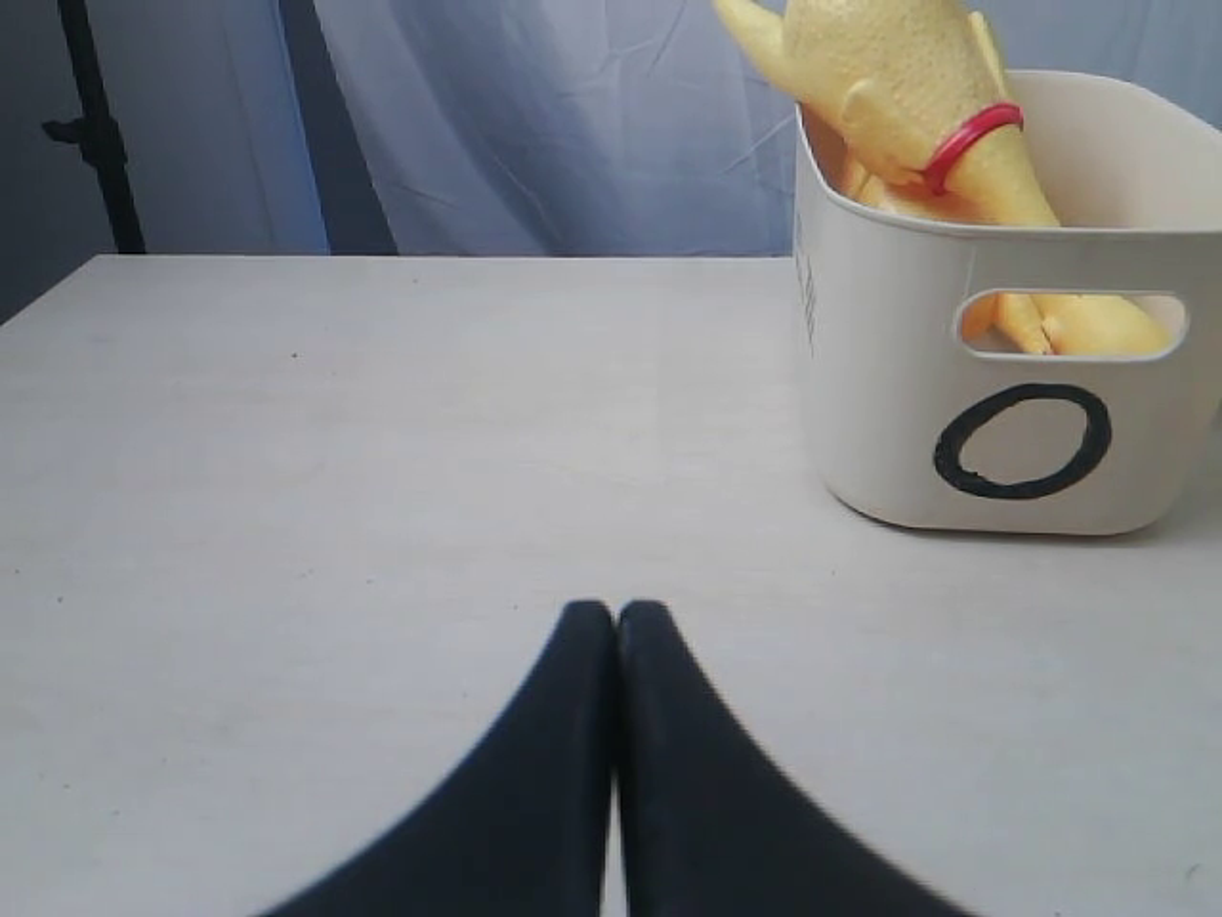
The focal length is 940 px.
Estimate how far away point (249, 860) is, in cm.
30.2
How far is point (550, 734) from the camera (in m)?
0.083
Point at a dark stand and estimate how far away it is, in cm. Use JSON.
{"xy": [96, 134], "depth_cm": 79.6}
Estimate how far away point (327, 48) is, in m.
0.874
